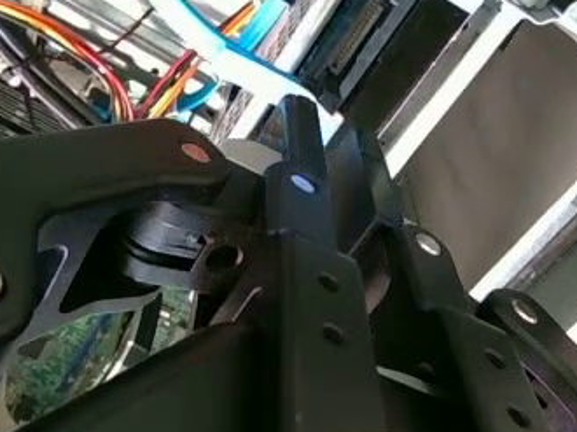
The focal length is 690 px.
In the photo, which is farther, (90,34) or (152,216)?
(90,34)

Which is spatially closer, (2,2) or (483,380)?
(483,380)

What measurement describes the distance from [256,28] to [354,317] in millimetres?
180

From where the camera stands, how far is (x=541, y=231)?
0.18 m

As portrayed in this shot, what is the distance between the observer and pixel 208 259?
112 mm

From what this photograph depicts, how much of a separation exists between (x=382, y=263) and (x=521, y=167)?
0.452 ft

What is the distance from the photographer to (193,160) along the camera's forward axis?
11.0 cm

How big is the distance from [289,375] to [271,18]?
0.620 feet

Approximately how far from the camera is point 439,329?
0.10 metres

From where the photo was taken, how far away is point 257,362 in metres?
0.08

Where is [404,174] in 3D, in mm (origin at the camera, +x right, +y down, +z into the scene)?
(57, -21, 345)

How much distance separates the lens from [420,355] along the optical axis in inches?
3.98

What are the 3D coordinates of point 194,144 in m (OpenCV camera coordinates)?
(-0.016, -0.012, 0.114)

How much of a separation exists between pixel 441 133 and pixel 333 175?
0.621 feet

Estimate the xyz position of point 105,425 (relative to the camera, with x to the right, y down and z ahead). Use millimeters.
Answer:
(-18, 20, 66)

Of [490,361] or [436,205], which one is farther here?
[436,205]

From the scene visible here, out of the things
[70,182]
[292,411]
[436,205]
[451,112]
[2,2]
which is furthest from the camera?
[451,112]

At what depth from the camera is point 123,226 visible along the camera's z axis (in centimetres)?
10.5

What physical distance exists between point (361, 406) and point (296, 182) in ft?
0.17

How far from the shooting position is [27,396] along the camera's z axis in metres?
0.44

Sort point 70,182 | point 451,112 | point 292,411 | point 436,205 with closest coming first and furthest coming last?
1. point 292,411
2. point 70,182
3. point 436,205
4. point 451,112

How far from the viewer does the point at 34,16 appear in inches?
8.97
